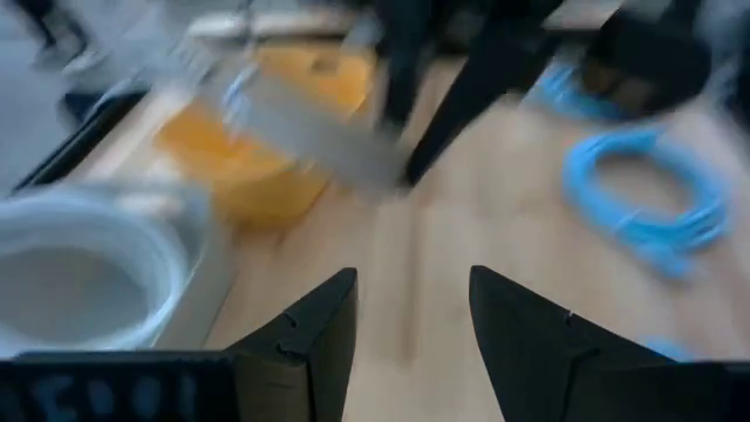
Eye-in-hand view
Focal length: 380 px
Would the light blue coil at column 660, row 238 sit on the right once the photo is rotated through 180 degrees?
no

In the camera's view, which direction should the gripper travel to get farther from the light blue coil, left or right?
left

